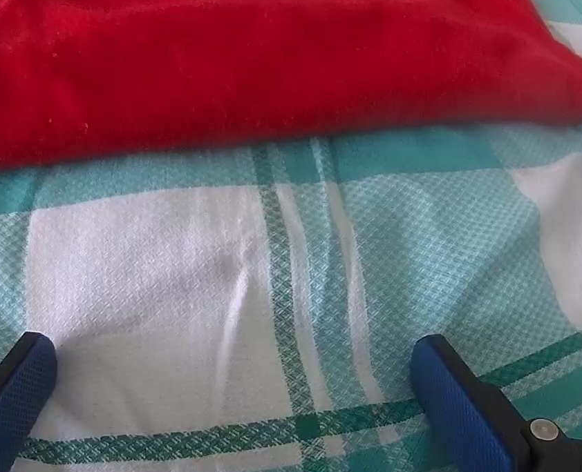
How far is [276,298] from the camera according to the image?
0.105 meters

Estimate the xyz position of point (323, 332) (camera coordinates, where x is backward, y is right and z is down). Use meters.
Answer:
(-0.102, 0.008, 0.023)

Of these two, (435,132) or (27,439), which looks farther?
(435,132)

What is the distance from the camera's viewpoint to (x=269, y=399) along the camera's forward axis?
0.092m

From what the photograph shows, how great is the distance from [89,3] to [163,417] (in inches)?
8.24

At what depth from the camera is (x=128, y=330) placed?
9.6 centimetres

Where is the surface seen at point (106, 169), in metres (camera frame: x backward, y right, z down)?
(-0.127, -0.059, -0.022)

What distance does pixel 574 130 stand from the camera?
0.176 metres

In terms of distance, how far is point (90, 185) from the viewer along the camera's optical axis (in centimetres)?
12.3

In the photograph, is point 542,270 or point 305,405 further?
point 542,270

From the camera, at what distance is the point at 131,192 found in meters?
0.122

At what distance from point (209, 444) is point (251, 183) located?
7.6 cm

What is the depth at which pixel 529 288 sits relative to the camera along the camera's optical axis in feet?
0.380

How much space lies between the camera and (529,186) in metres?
0.143

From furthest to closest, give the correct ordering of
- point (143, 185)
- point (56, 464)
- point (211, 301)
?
point (143, 185) → point (211, 301) → point (56, 464)

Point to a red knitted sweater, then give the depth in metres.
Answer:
[238, 41], 0.141 metres

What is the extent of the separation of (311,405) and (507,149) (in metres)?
0.128

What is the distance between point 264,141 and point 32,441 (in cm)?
11.3
